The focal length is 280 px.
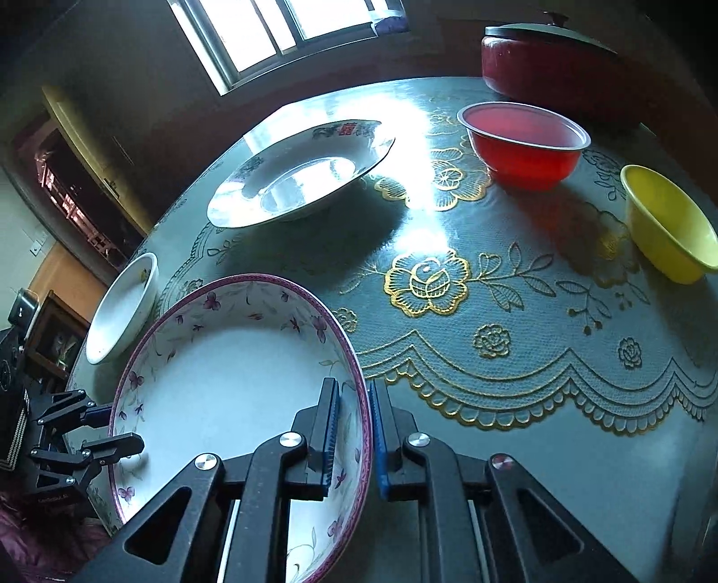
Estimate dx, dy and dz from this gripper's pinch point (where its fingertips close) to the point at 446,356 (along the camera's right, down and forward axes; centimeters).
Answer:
(4.8, -1.4, 1.1)

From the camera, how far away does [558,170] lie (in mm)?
144

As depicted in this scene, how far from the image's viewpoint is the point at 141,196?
1.550 m

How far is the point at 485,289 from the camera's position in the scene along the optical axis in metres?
0.153

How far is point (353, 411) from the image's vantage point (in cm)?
11.8

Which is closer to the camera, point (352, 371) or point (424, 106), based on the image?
point (352, 371)

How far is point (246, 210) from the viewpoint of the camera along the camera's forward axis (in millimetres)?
261

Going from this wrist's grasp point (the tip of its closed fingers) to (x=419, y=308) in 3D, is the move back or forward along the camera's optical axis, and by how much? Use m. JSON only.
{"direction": "forward", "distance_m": 0.031}

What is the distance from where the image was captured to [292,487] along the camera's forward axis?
0.065m

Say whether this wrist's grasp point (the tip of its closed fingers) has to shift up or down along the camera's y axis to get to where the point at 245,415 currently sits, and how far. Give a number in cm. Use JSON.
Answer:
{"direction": "down", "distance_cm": 2.4}

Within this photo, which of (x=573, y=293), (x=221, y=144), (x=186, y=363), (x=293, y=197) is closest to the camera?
(x=573, y=293)

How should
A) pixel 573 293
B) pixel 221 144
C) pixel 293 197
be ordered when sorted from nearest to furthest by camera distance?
1. pixel 573 293
2. pixel 293 197
3. pixel 221 144

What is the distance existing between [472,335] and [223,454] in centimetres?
16.2

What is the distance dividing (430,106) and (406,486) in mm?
485

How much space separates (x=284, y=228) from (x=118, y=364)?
0.819 ft

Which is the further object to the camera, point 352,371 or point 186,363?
point 186,363

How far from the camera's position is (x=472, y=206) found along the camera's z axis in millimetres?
192

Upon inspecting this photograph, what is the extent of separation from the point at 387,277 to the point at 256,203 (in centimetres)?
19.0

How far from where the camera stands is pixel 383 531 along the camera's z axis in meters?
0.101

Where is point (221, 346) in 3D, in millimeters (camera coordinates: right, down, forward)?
(-93, 23, 180)

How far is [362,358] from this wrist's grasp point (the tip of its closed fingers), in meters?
0.028

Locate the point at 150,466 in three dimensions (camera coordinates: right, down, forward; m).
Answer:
(-0.152, 0.115, 0.142)

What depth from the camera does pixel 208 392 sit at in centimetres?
16.4

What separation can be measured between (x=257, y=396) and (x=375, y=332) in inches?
3.14

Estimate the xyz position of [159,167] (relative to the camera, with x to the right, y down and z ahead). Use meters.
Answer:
(-1.600, -1.216, 1.634)

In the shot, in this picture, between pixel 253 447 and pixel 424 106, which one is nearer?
pixel 253 447

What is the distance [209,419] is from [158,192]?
255.5cm
